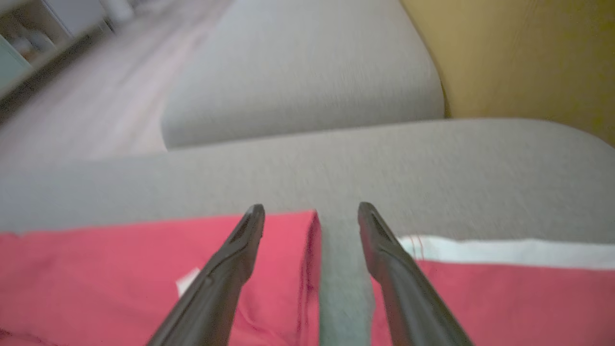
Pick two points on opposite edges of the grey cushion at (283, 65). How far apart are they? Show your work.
Real span ≈ 50.0 cm
Edge pixels: (179, 77), (426, 49)
Apparent span = √((426 - 179)² + (77 - 49)²) = 249 px
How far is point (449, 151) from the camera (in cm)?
25.2
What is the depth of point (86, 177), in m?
0.324
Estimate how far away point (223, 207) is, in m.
0.237
